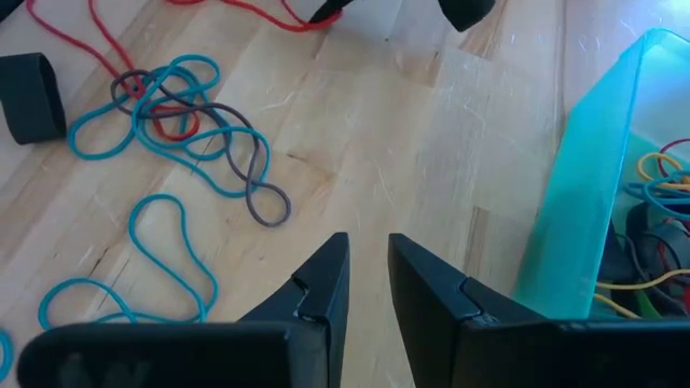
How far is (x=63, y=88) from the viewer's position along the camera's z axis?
20.6 cm

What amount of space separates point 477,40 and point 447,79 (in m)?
0.054

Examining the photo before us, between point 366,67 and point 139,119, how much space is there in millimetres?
151

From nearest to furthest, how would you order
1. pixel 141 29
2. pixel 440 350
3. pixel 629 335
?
pixel 629 335, pixel 440 350, pixel 141 29

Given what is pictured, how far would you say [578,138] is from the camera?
0.229 m

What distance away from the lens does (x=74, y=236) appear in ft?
0.577

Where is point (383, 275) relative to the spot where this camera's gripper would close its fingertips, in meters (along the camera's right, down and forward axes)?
(0.012, 0.028, 0.085)

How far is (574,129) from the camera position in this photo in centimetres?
24.3

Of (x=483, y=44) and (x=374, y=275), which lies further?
(x=483, y=44)

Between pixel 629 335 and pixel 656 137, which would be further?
pixel 656 137

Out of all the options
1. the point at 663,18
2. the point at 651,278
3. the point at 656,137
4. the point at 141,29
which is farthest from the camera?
the point at 663,18

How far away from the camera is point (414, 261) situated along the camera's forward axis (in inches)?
3.36

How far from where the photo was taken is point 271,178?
20.6 centimetres

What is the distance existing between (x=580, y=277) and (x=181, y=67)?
0.247m

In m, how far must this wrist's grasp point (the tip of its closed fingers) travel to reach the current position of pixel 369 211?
0.099

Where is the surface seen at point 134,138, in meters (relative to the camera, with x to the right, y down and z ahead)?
(-0.121, -0.031, 0.201)

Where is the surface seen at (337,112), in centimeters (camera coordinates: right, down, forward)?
(-0.3, -5.2, 23.2)

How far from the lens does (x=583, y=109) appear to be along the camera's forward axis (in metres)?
0.244

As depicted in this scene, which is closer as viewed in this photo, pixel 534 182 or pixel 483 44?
pixel 534 182

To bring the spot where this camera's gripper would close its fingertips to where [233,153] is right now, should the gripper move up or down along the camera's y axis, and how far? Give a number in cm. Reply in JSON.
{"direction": "up", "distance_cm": 4.1}

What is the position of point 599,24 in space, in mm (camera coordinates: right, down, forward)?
(235, -154, 318)

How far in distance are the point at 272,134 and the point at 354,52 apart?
9.2 cm

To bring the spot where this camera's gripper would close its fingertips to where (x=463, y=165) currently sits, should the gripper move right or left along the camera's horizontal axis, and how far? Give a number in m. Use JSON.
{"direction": "right", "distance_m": 0.069}

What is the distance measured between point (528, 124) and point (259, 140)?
193mm

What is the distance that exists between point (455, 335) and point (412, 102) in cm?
20.5

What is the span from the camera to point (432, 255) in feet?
0.289

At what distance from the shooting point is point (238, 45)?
240 millimetres
